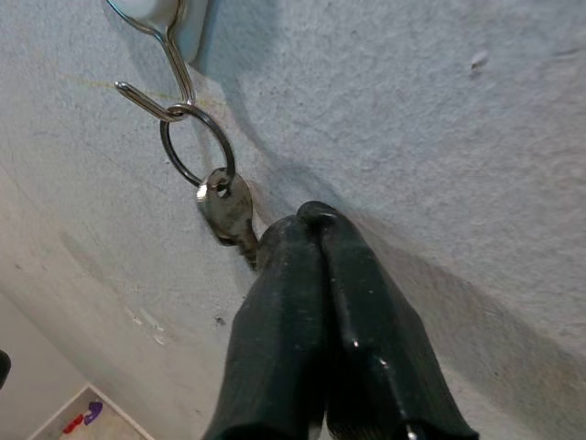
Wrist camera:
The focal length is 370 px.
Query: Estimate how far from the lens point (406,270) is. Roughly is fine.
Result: roughly 11 cm
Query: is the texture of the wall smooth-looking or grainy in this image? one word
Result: grainy
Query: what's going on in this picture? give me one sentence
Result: a dark gripper is reaching up to a small metal key that hangs by a ring from a hook on a pale wall.
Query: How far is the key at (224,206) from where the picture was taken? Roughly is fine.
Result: roughly 11 cm
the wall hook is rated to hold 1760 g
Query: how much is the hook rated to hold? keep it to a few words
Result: 1760 g
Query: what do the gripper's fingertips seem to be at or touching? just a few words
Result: the lower end of a key
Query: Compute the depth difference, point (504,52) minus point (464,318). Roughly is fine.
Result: roughly -4 cm
